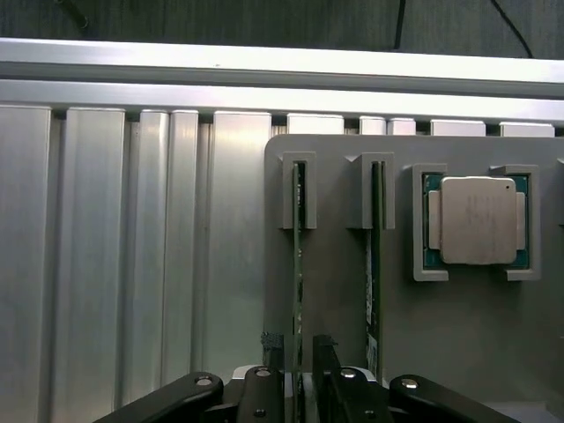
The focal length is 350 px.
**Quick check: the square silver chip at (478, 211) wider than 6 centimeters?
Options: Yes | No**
No

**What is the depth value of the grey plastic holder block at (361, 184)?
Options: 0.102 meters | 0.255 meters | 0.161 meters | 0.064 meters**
0.161 meters

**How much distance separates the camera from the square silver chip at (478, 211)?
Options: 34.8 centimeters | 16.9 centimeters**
16.9 centimeters

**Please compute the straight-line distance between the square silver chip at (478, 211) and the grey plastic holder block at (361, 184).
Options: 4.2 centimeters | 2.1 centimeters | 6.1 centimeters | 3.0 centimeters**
6.1 centimeters

